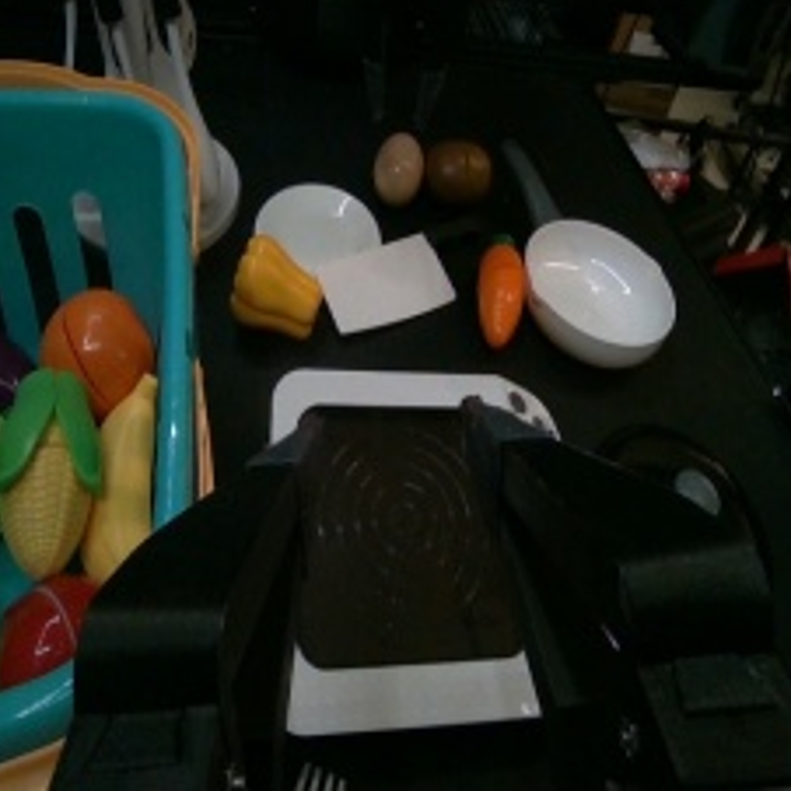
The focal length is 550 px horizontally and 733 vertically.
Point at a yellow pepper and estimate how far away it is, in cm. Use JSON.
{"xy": [271, 292], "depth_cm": 36.3}
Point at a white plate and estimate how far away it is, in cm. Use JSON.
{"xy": [316, 225], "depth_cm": 46.2}
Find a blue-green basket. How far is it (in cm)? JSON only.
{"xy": [12, 166], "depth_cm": 28.7}
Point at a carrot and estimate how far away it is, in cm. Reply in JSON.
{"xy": [502, 274], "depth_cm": 42.5}
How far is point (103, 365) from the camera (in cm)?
29.0
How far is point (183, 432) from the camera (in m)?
0.185
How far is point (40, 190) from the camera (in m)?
0.296
